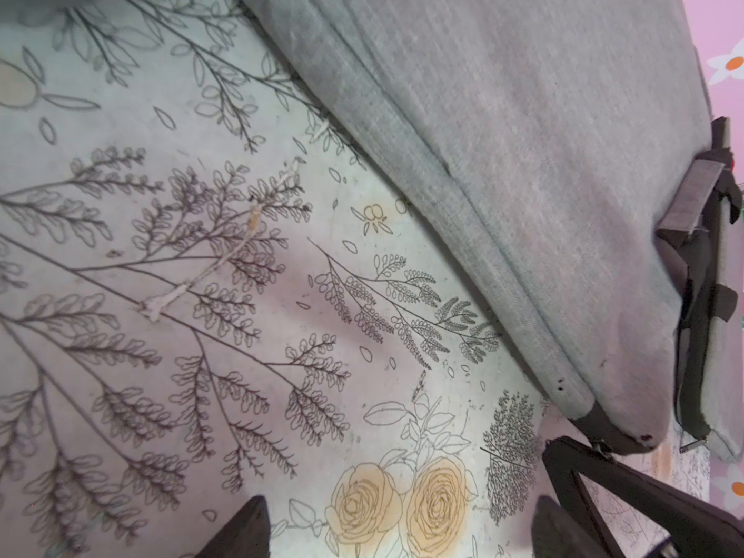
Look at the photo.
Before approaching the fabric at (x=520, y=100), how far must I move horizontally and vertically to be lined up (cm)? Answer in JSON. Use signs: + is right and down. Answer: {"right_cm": 4.7, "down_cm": -9.4}
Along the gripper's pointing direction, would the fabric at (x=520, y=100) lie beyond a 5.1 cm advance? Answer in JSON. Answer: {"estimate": true}
